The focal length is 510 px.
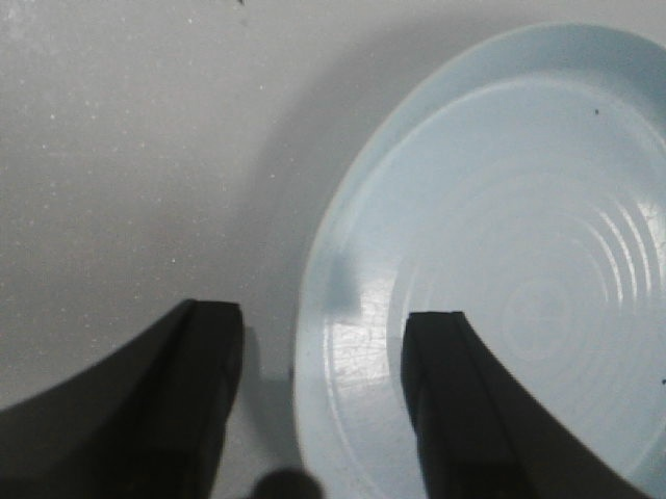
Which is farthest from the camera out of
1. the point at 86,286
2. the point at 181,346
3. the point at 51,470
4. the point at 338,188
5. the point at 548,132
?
the point at 548,132

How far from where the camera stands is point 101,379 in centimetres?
8.0

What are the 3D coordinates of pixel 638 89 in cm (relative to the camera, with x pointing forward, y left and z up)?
(18.4, -10.9, 4.9)

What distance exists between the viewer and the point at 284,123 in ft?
0.471

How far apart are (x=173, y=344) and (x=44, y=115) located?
0.068 meters

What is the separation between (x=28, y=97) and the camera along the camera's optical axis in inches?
4.79

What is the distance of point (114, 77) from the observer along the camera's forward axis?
0.419ft

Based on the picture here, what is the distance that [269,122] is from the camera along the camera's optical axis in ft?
0.466

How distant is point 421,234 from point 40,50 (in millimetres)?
114

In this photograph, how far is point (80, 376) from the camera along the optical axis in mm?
81

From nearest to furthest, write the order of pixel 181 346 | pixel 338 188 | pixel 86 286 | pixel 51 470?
pixel 51 470 < pixel 181 346 < pixel 86 286 < pixel 338 188

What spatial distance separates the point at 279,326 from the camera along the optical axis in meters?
0.148

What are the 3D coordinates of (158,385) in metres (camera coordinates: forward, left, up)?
(0.085, 0.029, -0.026)

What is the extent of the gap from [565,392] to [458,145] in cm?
10.0

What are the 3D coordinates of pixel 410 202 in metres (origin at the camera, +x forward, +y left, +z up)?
(0.159, -0.024, 0.008)

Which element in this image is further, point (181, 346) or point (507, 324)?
point (507, 324)

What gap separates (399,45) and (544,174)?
6.8 cm

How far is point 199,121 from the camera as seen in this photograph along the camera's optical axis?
136 mm

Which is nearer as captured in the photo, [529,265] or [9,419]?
[9,419]

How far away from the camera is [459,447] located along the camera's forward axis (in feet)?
0.242

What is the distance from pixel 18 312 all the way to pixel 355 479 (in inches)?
4.04

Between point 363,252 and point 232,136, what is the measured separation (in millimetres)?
51

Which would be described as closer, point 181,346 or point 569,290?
point 181,346
